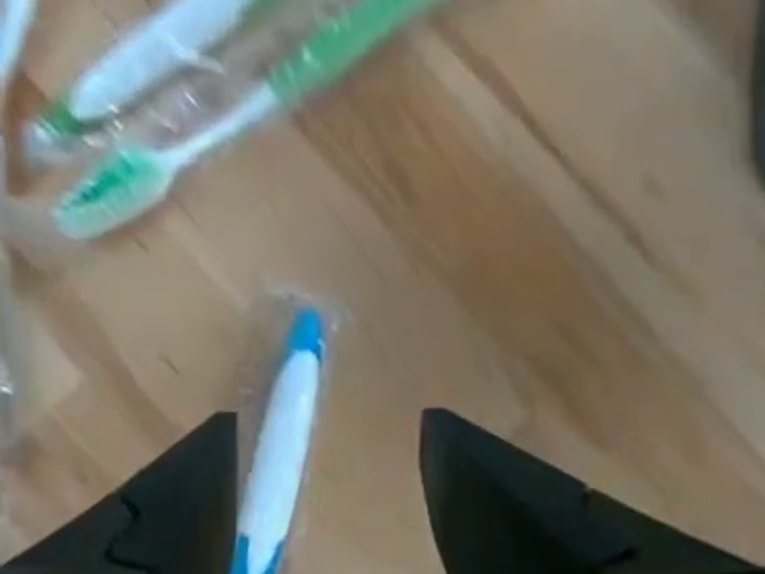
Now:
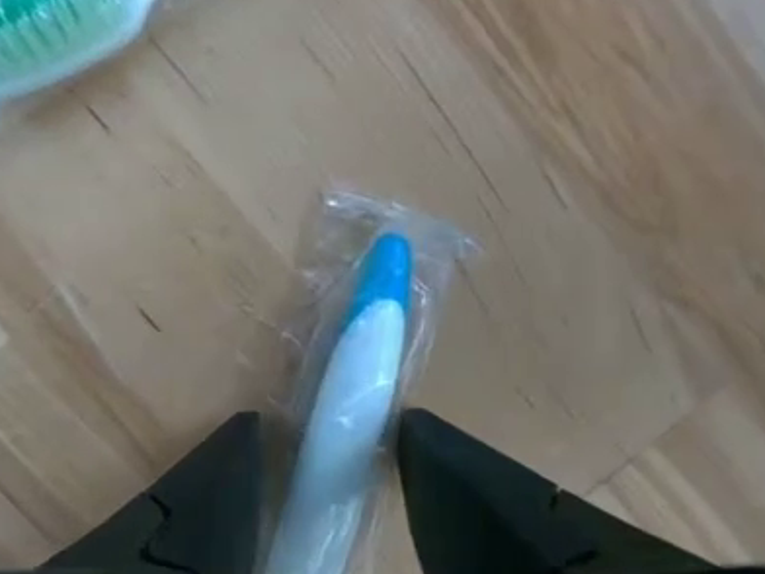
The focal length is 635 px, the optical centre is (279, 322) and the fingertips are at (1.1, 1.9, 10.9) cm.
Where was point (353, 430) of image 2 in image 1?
[288, 430]
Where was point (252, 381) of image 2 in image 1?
[228, 402]
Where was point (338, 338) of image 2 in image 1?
[277, 375]
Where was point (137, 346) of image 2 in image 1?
[161, 381]
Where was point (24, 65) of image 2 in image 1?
[100, 219]
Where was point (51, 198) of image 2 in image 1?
[113, 292]
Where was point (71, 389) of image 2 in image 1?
[123, 410]
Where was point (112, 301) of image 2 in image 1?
[147, 353]
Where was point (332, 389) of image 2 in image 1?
[275, 406]
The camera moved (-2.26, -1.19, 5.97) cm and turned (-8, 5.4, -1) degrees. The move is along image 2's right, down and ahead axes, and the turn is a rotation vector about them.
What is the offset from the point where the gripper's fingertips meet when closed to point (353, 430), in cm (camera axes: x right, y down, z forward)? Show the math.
In image 1: (288, 430)
Lens distortion: small
Corrected for the turn = (288, 430) rotated by (8, -5.4, 1) degrees = (227, 340)
Parallax in x = 227 - 353 = -126 px
Pixels from centre = 227 - 279 = -52 px
Depth = (focal length × move right - pixels from centre × move ahead) / parallax = (635 × (-2.26) - (-52) × 5.97) / (-126) = (-1435.1 - (-310.44)) / (-126) = -1124.66 / (-126) = 8.9 cm
Right of the camera = (x - centre x) × depth / focal length = (353 - 279) × 8.9 / 635 = 1.0 cm
Down from the camera = (y - centre y) × depth / focal length = (430 - 322) × 8.9 / 635 = 1.5 cm
Offset = (right, down, depth) - fingertips = (1.0, 1.5, 8.9) - (1.1, 1.9, 10.9) = (-0.1, -0.4, -2.0) cm
Would the fingertips close on that exact spot? yes
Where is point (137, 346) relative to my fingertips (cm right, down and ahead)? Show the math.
In image 1: (161, 381)
Lens distortion: small
Corrected for the turn = (161, 381) rotated by (8, -5.4, 1) degrees = (98, 290)
Parallax in y = 290 - 346 = -56 px
Pixels from centre = 290 - 322 = -32 px
Depth = (focal length × move down - pixels from centre × move ahead) / parallax = (635 × (-1.19) - (-32) × 5.97) / (-56) = (-755.65 - (-191.04)) / (-56) = -564.61 / (-56) = 10.1 cm
Right of the camera = (x - centre x) × depth / focal length = (137 - 279) × 10.1 / 635 = -2.3 cm
Down from the camera = (y - centre y) × depth / focal length = (346 - 322) × 10.1 / 635 = 0.4 cm
Offset = (right, down, depth) - fingertips = (-2.3, 0.4, 10.1) - (1.1, 1.9, 10.9) = (-3.4, -1.5, -0.8) cm
Would the fingertips close on that exact spot? maybe
